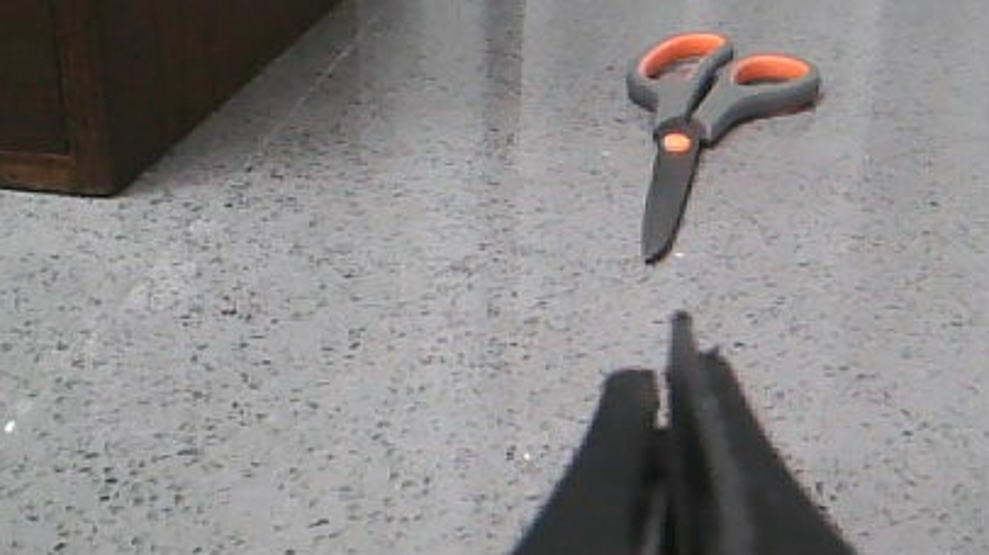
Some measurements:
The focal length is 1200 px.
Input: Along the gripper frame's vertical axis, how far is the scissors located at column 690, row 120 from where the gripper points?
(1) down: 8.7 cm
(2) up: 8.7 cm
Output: 1
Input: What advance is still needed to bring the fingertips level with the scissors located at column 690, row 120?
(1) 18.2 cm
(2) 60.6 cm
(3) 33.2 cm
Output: 3
